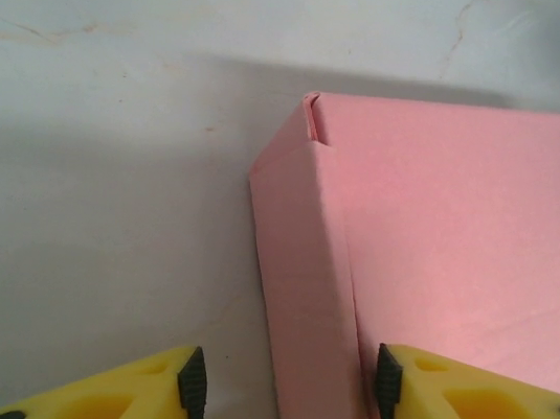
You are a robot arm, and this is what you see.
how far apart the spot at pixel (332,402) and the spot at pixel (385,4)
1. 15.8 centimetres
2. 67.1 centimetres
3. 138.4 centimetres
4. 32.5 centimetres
1.
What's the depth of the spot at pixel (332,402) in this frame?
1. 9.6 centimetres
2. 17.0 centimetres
1.
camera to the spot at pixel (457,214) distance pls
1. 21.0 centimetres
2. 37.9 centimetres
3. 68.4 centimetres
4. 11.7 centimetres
4.
